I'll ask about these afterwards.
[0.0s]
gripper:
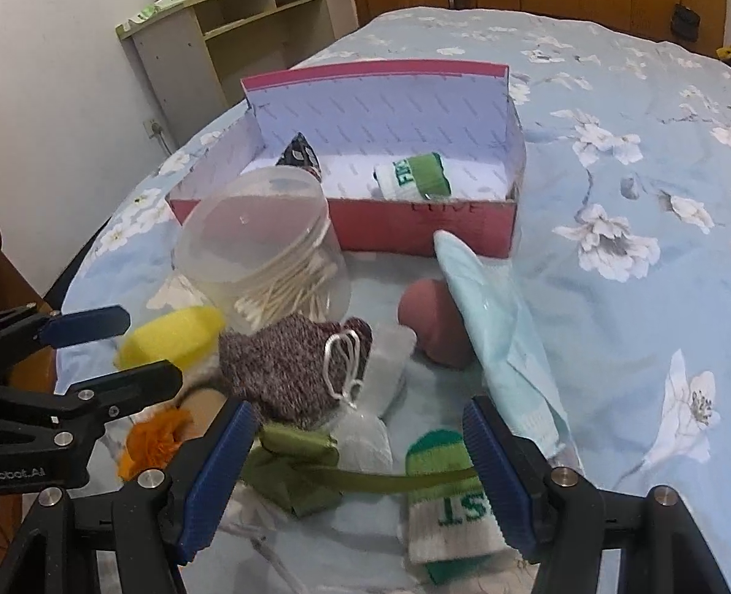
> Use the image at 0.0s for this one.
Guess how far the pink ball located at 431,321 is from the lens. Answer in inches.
7.6 in.
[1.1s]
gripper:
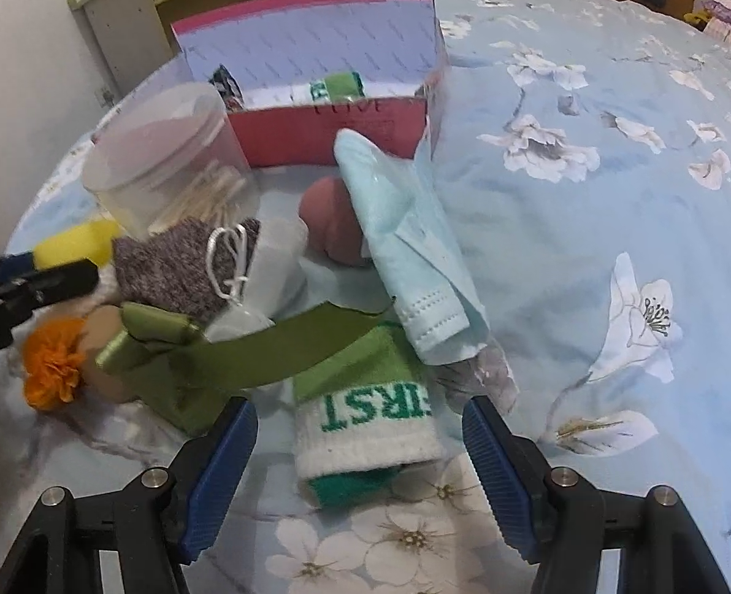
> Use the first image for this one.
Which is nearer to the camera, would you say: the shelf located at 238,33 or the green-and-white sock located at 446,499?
The green-and-white sock.
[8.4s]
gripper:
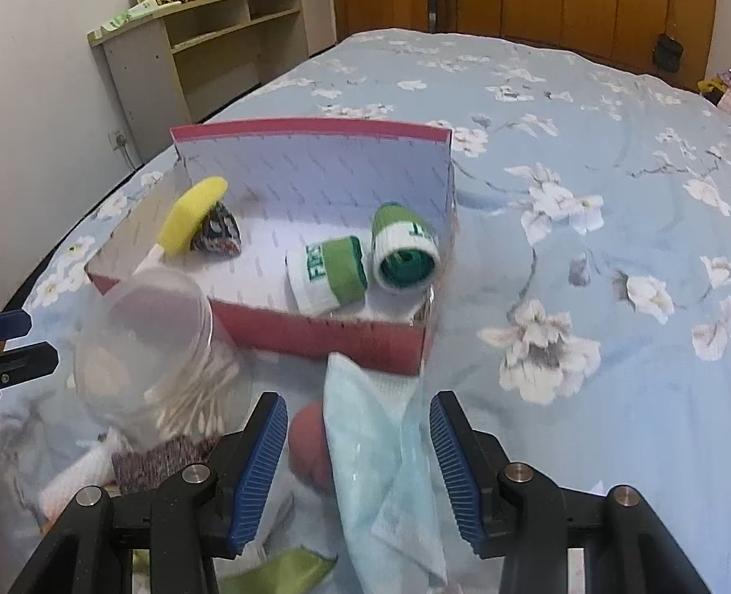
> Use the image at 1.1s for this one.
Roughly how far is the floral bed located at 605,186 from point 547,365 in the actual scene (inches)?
5.4 in.
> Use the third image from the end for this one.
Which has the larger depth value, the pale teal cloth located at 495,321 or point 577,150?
Point 577,150.
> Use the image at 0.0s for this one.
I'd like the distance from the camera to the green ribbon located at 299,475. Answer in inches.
6.0 in.
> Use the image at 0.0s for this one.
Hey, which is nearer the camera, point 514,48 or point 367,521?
Point 367,521.
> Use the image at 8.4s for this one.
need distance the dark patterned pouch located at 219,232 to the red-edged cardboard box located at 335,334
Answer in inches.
6.1 in.
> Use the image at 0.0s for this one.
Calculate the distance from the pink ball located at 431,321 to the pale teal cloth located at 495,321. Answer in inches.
1.7 in.
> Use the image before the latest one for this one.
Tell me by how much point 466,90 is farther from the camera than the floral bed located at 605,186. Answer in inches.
2.9 in.
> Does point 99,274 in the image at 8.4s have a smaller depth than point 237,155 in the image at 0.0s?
Yes.
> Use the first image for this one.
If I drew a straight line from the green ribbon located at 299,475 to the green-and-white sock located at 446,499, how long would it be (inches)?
2.6 in.
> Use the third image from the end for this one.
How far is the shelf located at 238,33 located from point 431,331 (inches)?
81.5 in.
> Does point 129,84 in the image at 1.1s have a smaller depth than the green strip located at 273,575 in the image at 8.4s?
No.
